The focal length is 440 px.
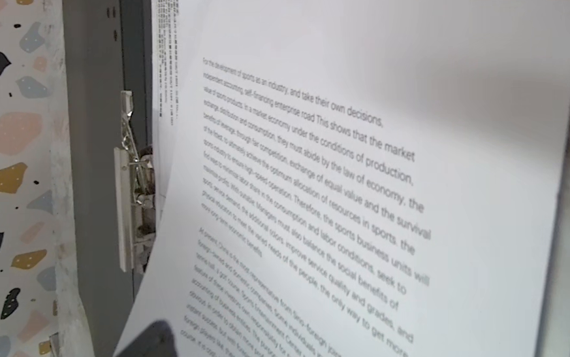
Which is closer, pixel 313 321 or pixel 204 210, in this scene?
pixel 313 321

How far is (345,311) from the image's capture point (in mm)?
159

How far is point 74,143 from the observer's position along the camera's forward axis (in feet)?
1.621

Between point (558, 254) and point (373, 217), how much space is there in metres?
0.057

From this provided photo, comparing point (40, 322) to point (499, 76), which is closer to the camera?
point (499, 76)

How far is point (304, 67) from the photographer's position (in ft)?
0.511

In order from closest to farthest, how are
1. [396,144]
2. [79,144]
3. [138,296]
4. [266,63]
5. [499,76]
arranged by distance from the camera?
1. [499,76]
2. [396,144]
3. [266,63]
4. [138,296]
5. [79,144]

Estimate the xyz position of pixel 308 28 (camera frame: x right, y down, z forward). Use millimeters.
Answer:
(8, -49, 150)

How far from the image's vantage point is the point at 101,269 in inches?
17.33

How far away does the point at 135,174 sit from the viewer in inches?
12.17

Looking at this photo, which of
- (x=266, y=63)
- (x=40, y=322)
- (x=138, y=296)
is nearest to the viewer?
(x=266, y=63)

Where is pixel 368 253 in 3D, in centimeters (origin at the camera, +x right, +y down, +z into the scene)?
(2.8, 2.2, 14.5)

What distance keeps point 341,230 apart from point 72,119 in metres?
0.412

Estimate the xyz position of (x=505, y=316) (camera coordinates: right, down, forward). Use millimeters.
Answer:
(56, 32, 109)

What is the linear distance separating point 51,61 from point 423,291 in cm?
58.4

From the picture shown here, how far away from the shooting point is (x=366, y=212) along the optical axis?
0.142 meters

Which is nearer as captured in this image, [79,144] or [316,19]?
[316,19]

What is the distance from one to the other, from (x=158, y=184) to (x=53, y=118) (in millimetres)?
386

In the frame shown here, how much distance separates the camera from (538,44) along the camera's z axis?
0.283ft

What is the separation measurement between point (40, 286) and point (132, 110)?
0.572 m

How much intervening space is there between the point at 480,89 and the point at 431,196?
3.2cm

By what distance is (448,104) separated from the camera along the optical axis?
4.28 inches

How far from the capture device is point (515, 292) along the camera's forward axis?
4.13 inches
